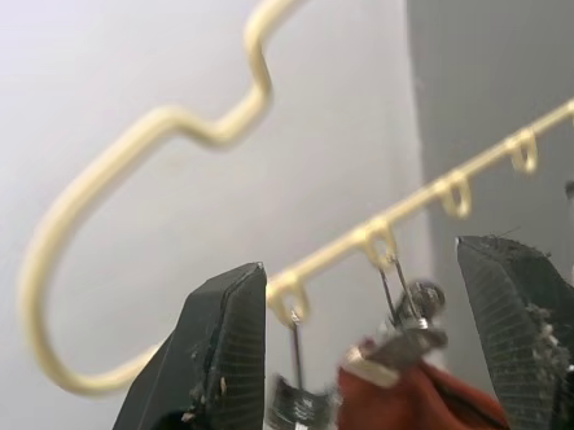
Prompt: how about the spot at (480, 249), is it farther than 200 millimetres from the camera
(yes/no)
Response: no

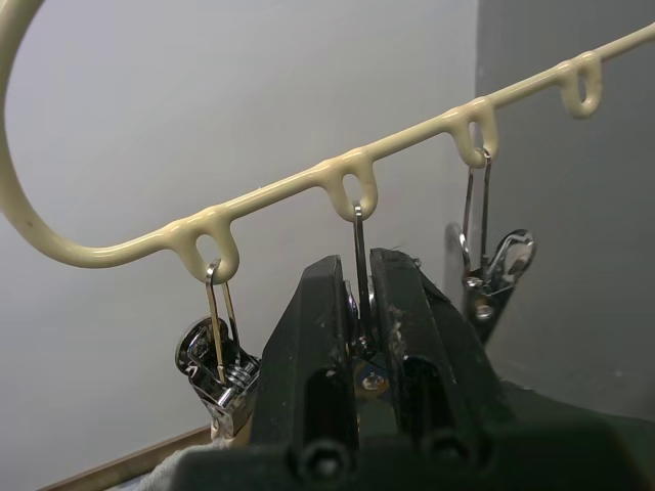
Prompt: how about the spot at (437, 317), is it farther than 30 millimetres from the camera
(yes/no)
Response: yes

